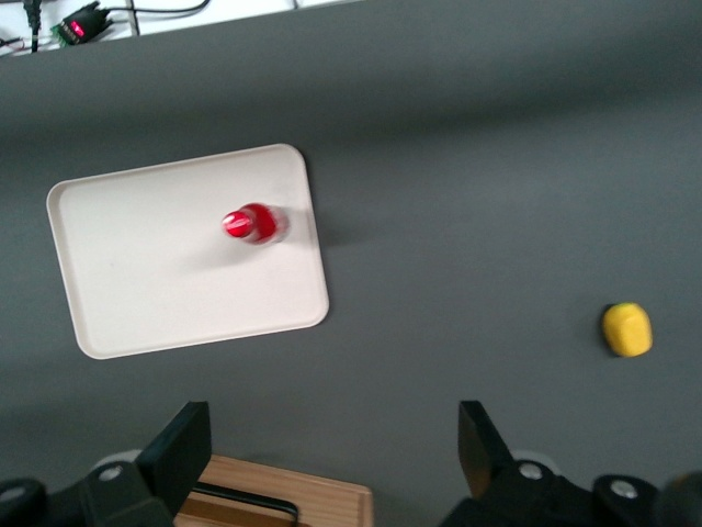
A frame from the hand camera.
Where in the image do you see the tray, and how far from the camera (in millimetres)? (155,286), 620 millimetres
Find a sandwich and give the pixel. I can't spot any sandwich.
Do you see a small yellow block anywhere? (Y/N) Y
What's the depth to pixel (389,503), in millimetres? 652 millimetres
